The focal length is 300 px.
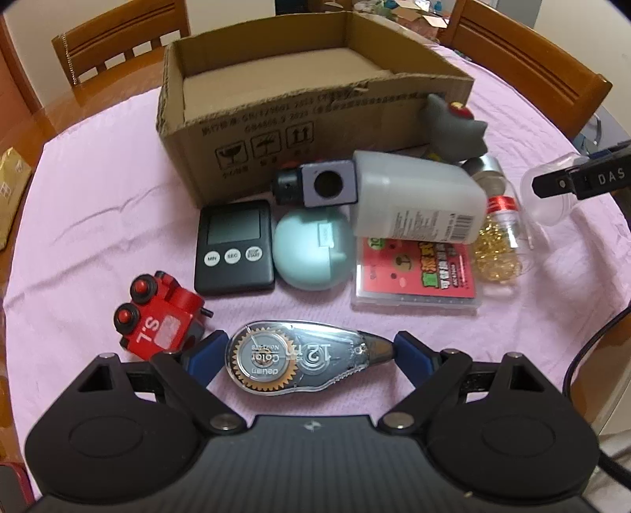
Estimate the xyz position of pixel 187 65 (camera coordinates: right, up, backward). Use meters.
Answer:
(-0.161, 0.258, -0.291)

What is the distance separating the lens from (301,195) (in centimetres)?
17.2

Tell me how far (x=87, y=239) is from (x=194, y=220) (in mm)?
107

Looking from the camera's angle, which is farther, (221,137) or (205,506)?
(221,137)

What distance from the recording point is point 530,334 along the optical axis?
0.547 feet

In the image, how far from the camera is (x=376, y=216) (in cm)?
16.2

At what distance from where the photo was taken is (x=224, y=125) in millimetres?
157

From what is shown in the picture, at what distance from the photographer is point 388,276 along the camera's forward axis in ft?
0.58

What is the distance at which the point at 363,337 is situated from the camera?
140 mm

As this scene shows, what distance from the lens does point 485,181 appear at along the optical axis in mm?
183

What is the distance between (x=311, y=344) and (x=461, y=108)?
0.632 ft

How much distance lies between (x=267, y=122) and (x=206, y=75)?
229 mm

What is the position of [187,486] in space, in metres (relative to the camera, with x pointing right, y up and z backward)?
(-0.022, -0.039, -0.038)

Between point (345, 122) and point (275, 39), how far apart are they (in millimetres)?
244

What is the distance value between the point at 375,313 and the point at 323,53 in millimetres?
359

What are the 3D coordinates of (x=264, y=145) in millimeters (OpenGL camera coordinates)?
(-32, 80, -183)

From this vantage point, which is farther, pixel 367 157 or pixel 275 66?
pixel 275 66

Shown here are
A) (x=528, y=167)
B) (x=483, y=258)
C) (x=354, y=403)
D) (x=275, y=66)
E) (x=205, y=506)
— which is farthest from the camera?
(x=275, y=66)

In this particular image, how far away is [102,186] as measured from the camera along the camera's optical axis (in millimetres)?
227

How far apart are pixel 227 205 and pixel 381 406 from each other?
16.8cm

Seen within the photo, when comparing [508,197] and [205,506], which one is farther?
[508,197]

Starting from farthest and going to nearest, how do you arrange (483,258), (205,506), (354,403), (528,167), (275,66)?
1. (275,66)
2. (528,167)
3. (483,258)
4. (354,403)
5. (205,506)

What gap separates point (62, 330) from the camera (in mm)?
161
